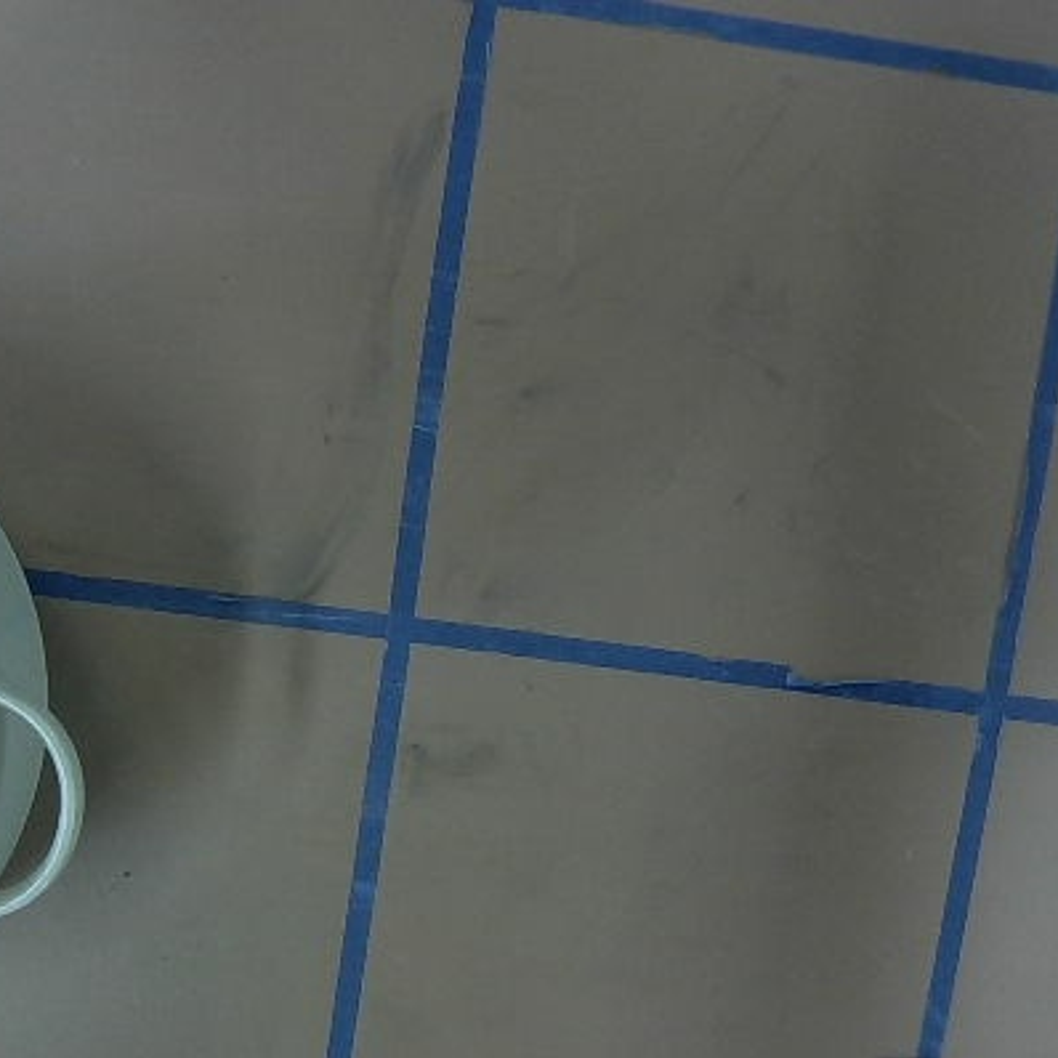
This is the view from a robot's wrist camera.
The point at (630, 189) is 0.0 in above the tabletop.
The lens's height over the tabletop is 18.6 in.
